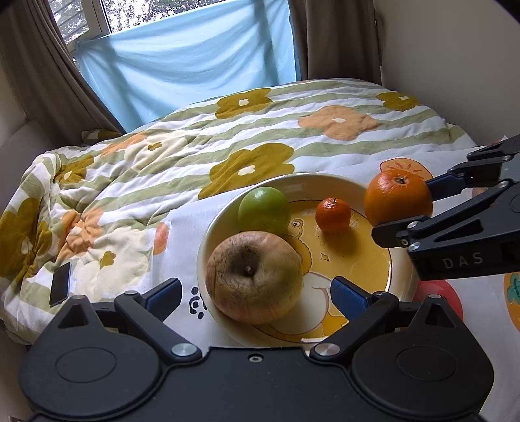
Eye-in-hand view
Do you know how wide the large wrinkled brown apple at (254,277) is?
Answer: roughly 6.9 cm
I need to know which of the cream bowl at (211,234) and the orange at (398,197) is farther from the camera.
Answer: the cream bowl
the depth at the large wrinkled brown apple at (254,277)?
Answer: roughly 15.9 cm
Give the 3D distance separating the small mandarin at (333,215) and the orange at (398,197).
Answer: roughly 8.1 cm
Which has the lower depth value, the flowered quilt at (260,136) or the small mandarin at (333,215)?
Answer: the small mandarin
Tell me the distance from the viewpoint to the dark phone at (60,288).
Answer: roughly 48.2 cm
